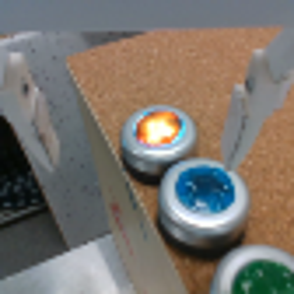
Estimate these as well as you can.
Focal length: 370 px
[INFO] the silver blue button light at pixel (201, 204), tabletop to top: 45 mm
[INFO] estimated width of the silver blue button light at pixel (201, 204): 63 mm
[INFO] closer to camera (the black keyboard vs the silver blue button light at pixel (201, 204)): the silver blue button light
